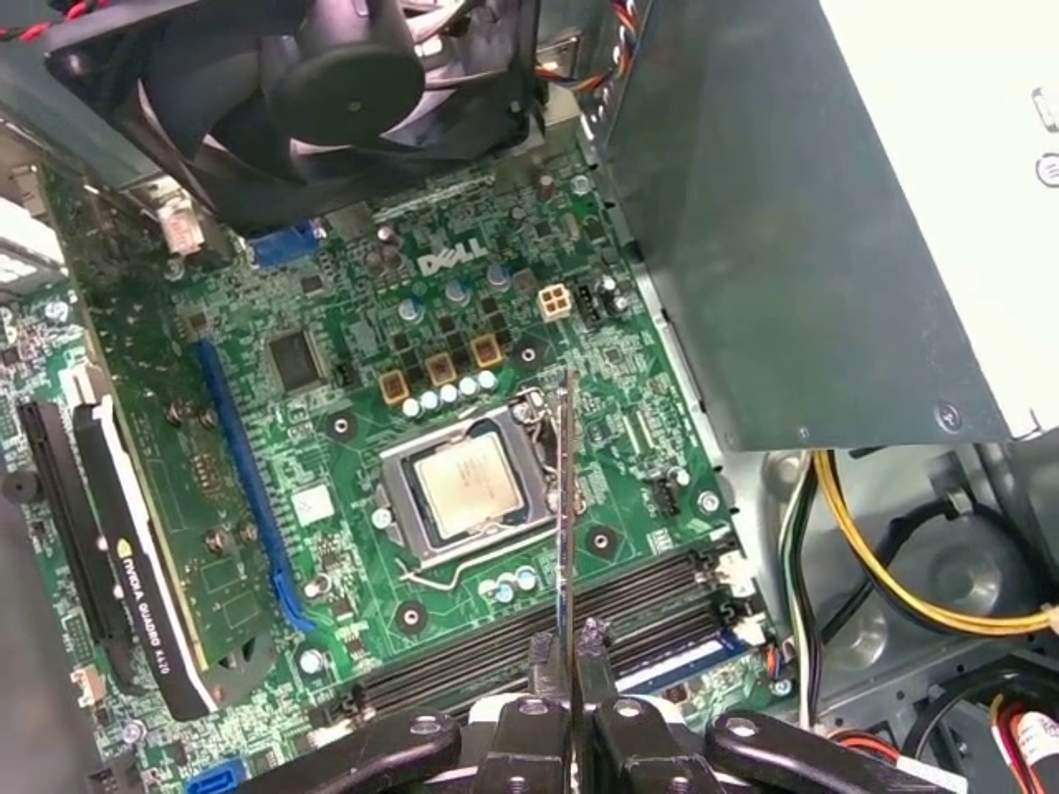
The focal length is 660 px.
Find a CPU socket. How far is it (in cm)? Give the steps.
Pixel: (472, 488)
Opposite edges: (394, 513), (538, 461)
Apparent size = sqrt((538 - 394)**2 + (513 - 461)**2) = 153 px
True size ~ 5.6 cm
Distance = focal length * true size / apparent size = 660 * 5.6 / 153 = 24.2 cm
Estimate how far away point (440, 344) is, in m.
0.249
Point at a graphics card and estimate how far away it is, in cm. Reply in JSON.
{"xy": [116, 531], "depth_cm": 17.0}
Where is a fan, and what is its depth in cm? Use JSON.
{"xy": [364, 81], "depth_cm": 15.0}
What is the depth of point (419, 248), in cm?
25.3
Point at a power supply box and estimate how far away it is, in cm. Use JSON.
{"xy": [828, 214], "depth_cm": 13.7}
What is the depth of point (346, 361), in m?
0.245
